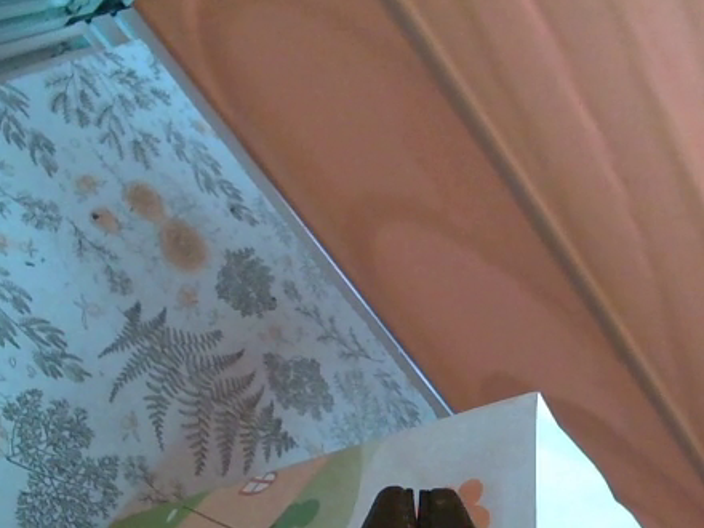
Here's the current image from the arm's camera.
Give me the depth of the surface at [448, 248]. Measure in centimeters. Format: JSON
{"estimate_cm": 57.3}

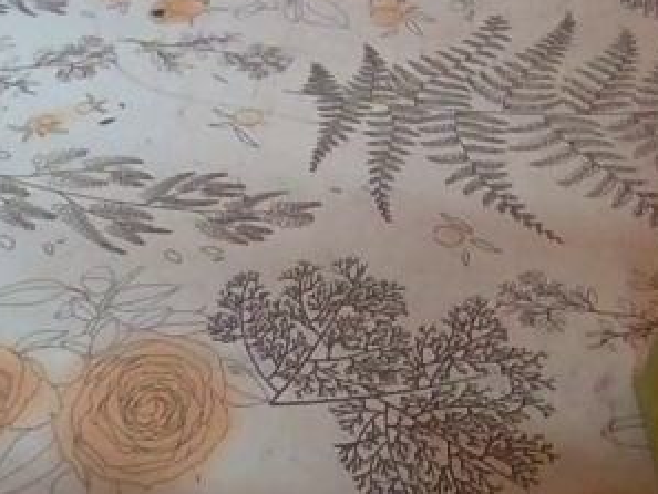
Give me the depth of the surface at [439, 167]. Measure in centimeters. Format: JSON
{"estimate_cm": 24.9}

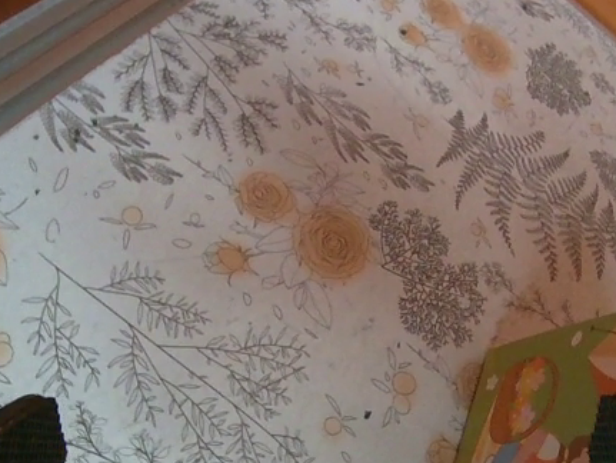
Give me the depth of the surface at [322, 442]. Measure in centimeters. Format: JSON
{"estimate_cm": 24.7}

